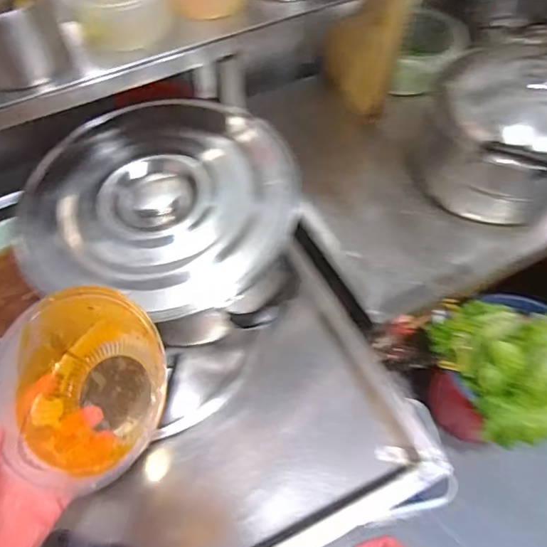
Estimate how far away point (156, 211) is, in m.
0.620
